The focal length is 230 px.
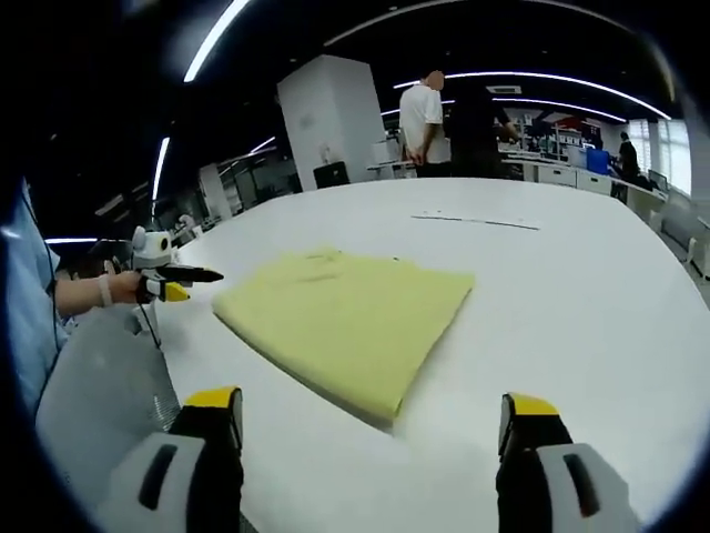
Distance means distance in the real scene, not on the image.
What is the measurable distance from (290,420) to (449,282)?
0.23m

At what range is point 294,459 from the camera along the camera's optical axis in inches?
5.12

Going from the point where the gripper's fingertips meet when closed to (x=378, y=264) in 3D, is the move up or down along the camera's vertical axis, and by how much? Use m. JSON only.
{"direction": "up", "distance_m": 0.083}

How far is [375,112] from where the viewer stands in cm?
271.7

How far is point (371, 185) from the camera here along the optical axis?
1.10 m

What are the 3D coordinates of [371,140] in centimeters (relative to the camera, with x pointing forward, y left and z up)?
(276.2, -5.2, 195.2)

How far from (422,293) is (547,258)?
0.714ft

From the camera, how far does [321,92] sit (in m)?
2.18

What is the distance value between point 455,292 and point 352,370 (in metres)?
0.14

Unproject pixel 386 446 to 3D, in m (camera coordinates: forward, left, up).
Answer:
(0.132, -0.013, -0.112)

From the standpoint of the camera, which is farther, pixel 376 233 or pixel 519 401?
pixel 376 233

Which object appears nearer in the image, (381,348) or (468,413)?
(468,413)

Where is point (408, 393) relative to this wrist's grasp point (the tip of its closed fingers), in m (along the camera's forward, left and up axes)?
(0.039, -0.021, -0.031)

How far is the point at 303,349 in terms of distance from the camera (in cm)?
22.9

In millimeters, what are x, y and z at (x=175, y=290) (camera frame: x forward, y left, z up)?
(249, 271, -10)

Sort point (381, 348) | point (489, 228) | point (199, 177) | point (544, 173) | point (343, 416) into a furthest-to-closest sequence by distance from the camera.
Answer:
1. point (199, 177)
2. point (544, 173)
3. point (489, 228)
4. point (381, 348)
5. point (343, 416)

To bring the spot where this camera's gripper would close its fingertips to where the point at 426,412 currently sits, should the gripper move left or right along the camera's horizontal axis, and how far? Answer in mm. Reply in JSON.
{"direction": "right", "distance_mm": 32}

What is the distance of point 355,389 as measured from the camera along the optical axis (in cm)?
17.5

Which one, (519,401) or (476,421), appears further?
(476,421)

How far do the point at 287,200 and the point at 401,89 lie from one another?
4.63 m

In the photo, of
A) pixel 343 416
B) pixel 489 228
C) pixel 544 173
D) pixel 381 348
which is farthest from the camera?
pixel 544 173

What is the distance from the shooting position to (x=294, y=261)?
0.43m

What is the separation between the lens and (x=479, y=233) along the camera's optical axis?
39.0 cm

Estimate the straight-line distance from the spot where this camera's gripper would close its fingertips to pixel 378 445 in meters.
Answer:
0.06

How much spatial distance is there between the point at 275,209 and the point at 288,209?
18.6cm

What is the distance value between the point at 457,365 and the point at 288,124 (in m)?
3.64

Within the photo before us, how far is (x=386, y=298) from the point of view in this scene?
0.892 ft
